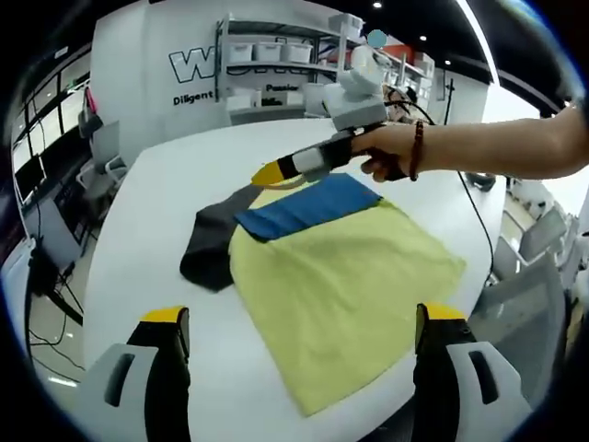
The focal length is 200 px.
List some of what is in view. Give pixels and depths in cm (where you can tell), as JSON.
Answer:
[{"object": "dark grey sleeve", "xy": [210, 244], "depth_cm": 27.2}, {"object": "yellow garment", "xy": [345, 281], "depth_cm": 25.2}, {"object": "white table", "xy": [156, 203], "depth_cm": 37.9}, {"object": "black cable", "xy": [482, 224]}]

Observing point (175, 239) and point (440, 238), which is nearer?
point (175, 239)

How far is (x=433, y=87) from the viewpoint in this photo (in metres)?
3.026

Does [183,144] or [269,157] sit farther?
[183,144]

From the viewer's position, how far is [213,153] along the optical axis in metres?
0.612

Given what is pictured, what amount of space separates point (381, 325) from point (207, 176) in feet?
1.672

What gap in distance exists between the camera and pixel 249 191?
41.4 centimetres

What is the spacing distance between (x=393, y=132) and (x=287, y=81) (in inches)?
116.35

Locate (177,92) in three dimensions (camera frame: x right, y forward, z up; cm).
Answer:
(-150.5, 166.5, 157.9)

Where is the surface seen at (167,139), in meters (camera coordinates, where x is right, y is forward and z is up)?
(-0.733, 0.841, 0.453)

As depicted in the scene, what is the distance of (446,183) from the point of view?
0.555m

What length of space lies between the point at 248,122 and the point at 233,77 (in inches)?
29.55

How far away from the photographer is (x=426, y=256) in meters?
0.289

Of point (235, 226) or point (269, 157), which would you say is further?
point (269, 157)

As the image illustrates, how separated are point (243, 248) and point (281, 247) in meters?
0.057

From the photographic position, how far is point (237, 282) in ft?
0.786

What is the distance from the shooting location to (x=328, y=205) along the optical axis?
38.5 centimetres

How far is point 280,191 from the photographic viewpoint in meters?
0.419
